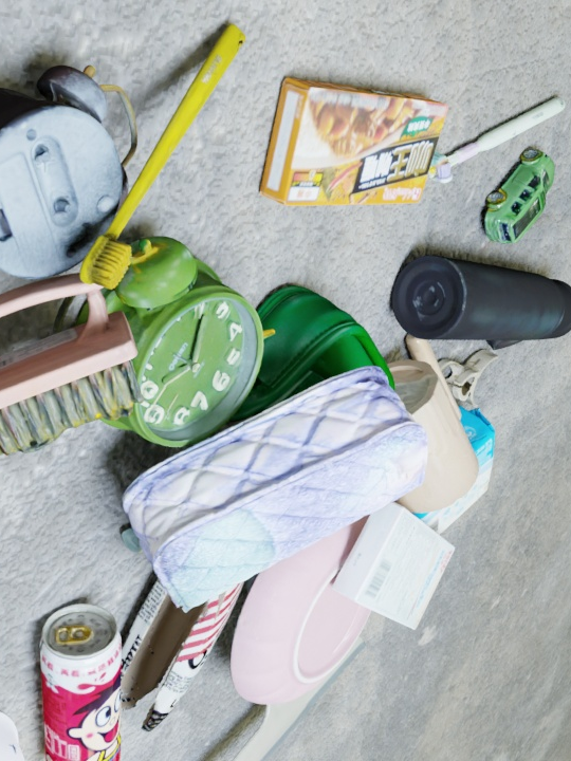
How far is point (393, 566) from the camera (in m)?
0.812
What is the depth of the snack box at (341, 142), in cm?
65.7
